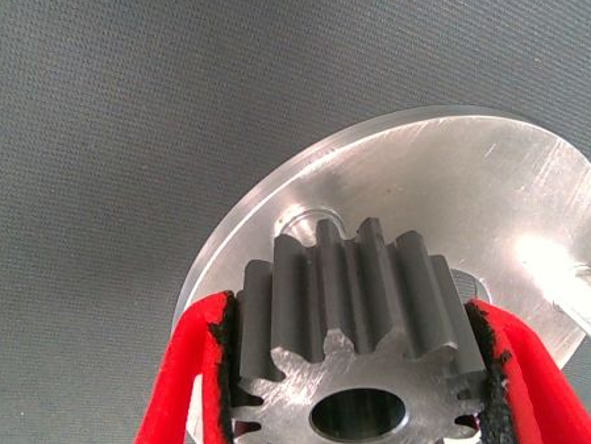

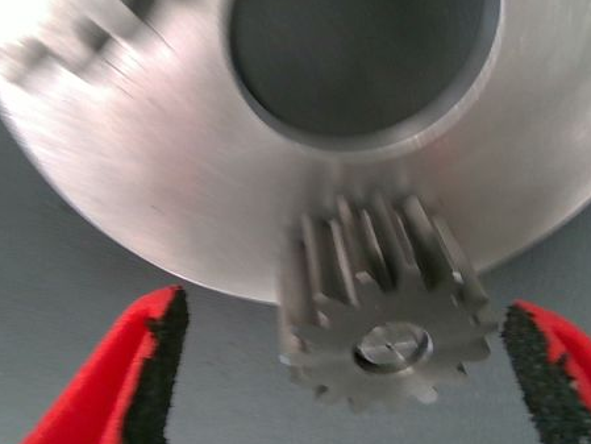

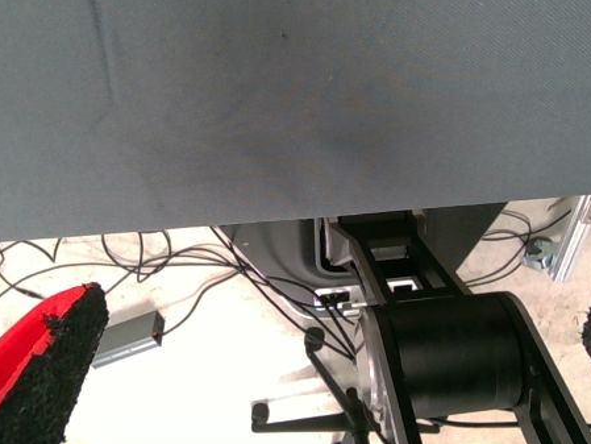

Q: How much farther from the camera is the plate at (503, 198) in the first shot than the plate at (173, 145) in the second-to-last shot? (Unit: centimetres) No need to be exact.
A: 3
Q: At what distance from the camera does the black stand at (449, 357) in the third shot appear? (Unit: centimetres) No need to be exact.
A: 51
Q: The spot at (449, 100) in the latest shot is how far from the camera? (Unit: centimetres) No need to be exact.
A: 21
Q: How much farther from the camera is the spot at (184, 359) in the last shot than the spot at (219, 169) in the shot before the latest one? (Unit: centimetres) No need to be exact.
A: 139
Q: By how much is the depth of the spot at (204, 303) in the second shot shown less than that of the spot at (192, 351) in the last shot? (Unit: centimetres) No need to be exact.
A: 134
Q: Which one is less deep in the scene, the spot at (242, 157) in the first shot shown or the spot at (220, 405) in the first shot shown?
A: spot at (220, 405) in the first shot shown
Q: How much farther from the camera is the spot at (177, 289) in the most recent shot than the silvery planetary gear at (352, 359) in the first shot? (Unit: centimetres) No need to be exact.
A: 127
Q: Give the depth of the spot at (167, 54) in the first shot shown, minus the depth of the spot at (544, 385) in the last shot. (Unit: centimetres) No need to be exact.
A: -38
